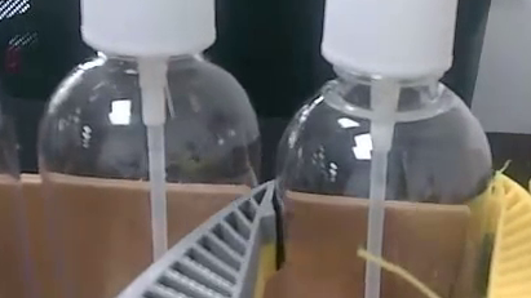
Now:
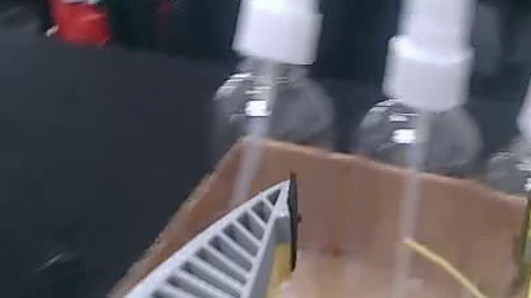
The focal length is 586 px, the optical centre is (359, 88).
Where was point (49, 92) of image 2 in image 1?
out of view
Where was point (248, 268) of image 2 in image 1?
on the gripper
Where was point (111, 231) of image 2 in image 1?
out of view
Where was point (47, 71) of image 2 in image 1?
out of view
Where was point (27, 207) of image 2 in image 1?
out of view
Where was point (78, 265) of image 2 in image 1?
out of view
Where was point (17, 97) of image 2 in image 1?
out of view
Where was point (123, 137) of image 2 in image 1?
out of view
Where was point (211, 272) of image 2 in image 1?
on the gripper
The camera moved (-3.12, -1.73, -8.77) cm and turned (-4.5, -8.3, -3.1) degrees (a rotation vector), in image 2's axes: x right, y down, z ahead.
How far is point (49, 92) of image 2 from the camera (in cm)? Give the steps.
Same point in image 1: out of view, so can't triangulate
Depth by eye ≈ 37.4 cm
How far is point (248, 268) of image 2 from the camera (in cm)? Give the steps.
Same point in image 1: it moves with the camera, so can't triangulate
Depth by eye ≈ 10.1 cm
